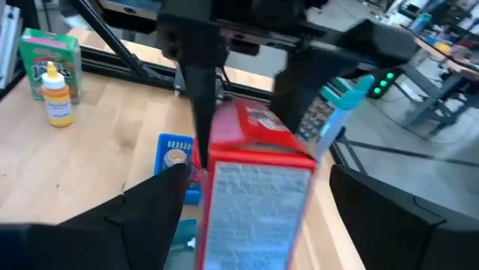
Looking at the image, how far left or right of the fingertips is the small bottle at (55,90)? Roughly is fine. Just about 30 centimeters to the left.
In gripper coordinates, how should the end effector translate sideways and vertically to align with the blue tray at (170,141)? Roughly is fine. Move the gripper 13 centimeters to the left and 11 centimeters down.
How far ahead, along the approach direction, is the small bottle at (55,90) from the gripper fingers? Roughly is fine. 28 centimeters.
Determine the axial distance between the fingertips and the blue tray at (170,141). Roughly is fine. 30 centimeters from the fingertips.
